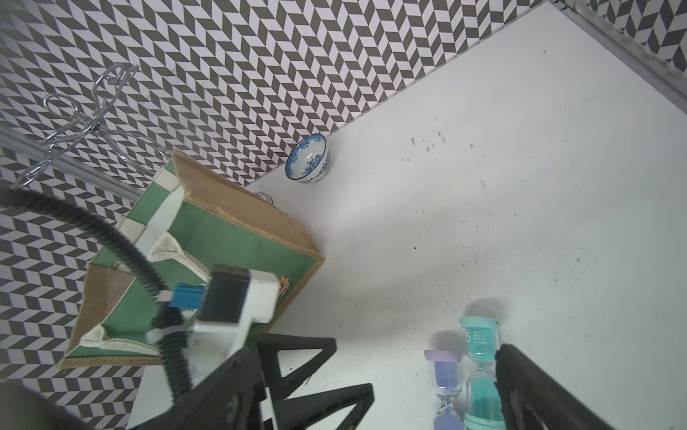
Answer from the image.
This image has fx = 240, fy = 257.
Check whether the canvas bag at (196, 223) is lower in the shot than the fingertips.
no
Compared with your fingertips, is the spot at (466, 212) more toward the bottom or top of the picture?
top
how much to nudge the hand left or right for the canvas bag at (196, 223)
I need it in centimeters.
21.3cm left
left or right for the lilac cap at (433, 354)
right
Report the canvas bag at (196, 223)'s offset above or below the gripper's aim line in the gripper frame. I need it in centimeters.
4.6cm down
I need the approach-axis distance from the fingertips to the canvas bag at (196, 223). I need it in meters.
0.209m
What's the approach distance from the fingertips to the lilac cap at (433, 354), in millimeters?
132mm
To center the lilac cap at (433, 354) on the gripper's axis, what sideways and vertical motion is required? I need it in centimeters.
8.5cm right, 17.3cm down
